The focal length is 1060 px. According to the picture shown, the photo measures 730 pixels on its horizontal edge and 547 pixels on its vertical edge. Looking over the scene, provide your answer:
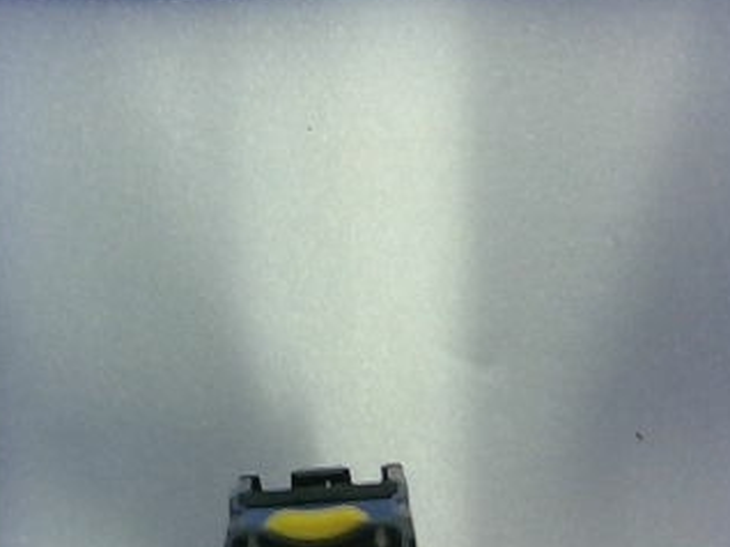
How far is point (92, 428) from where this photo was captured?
0.690 feet

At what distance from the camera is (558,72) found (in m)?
0.215

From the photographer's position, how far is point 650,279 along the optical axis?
0.709ft

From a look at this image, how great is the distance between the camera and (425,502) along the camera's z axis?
214mm

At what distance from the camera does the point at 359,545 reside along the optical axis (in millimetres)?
149

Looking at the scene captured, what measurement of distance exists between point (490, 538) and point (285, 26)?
10.9cm

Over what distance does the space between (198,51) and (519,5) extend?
0.065m

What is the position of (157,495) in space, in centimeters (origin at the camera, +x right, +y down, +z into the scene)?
(-4.2, 4.4, 21.1)

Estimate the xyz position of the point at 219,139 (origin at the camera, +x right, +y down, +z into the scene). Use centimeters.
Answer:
(-2.9, -2.7, 21.2)

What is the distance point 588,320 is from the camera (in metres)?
0.216

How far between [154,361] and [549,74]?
0.319 feet

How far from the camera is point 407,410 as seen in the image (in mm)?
214

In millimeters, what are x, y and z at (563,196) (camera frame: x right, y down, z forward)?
(39, -15, 215)

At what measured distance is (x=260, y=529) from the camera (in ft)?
0.491

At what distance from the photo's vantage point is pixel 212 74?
211 mm

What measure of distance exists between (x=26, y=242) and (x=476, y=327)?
92 mm

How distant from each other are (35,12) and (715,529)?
0.169m

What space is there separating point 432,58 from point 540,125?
2.5 centimetres
